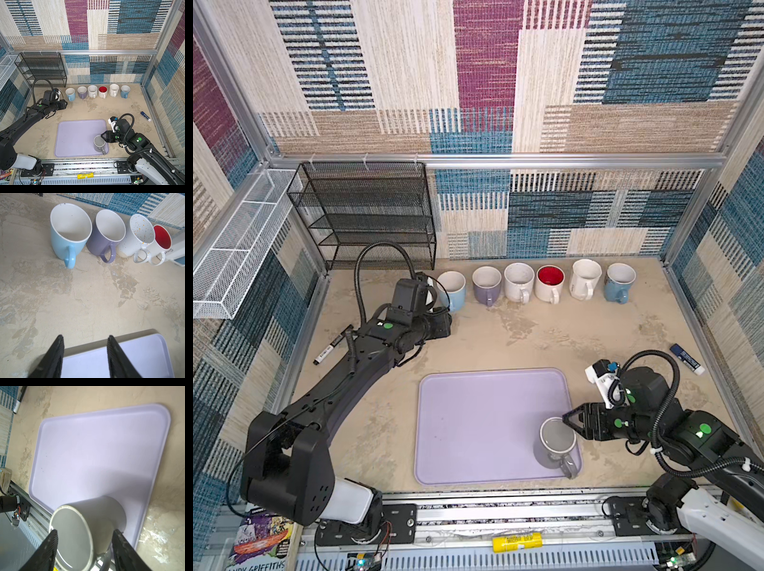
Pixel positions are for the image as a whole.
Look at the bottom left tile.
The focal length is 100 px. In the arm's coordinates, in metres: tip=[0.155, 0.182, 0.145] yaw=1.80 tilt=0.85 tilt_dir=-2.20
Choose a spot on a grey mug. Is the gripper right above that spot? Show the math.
Grey mug: pixel (98, 514)
Going straight down, the gripper lands at: (98, 528)
Gap right in the image ~ -0.008 m
Gap up in the image ~ 0.011 m
Image right, in the arm's axes = (cos(yaw), sin(yaw)) = (cos(1.80), sin(1.80)) = (-0.227, 0.974)
Image up, in the arm's axes = (-sin(yaw), cos(yaw)) = (-0.974, -0.227)
Move = gap right * image right + gap up * image up = -0.008 * (-0.227, 0.974) + 0.011 * (-0.974, -0.227) = (-0.009, -0.010) m
Goal = tip + move = (0.155, 0.182) + (-0.009, -0.010) = (0.146, 0.172) m
Distance to move = sqrt((-0.009)**2 + (-0.010)**2) = 0.013 m
Lined up (within 0.02 m)? 0.013 < 0.02, so yes
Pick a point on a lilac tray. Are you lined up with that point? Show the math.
Lilac tray: pixel (98, 449)
Going straight down, the gripper lands at: (98, 528)
Gap right in the image ~ -0.048 m
Gap up in the image ~ 0.127 m
Image right, in the arm's axes = (cos(yaw), sin(yaw)) = (cos(1.80), sin(1.80)) = (-0.227, 0.974)
Image up, in the arm's axes = (-sin(yaw), cos(yaw)) = (-0.974, -0.227)
Move = gap right * image right + gap up * image up = -0.048 * (-0.227, 0.974) + 0.127 * (-0.974, -0.227) = (-0.113, -0.076) m
Goal = tip + move = (0.155, 0.182) + (-0.113, -0.076) = (0.042, 0.106) m
Distance to move = sqrt((-0.113)**2 + (-0.076)**2) = 0.136 m
Lined up (within 0.02 m)? 0.136 >= 0.02, so no
